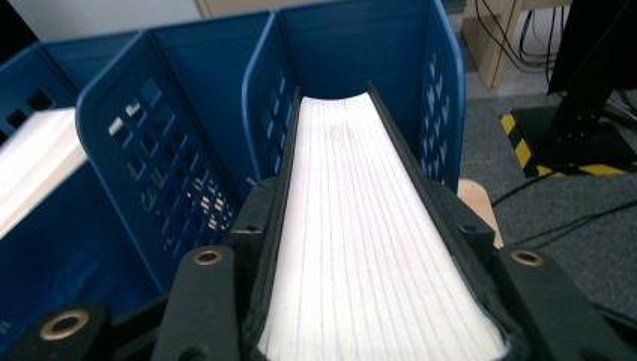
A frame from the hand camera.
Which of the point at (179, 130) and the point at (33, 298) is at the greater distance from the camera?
Checking the point at (179, 130) against the point at (33, 298), the farther from the camera turns out to be the point at (179, 130).
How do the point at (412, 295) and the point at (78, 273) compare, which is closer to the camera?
The point at (412, 295) and the point at (78, 273) differ in depth, and the closer of them is the point at (412, 295).
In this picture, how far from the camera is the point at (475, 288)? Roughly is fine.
In camera coordinates, the point at (475, 288) has a depth of 6cm.
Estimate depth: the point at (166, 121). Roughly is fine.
In this image, the depth of the point at (166, 121) is roughly 21cm.
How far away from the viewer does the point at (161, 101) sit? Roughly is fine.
In camera coordinates, the point at (161, 101) has a depth of 20cm.
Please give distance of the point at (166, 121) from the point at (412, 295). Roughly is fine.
The point at (166, 121) and the point at (412, 295) sit about 20cm from each other.
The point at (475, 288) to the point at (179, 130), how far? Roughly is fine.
Going straight from the point at (475, 288) to the point at (179, 130) covers 21cm.
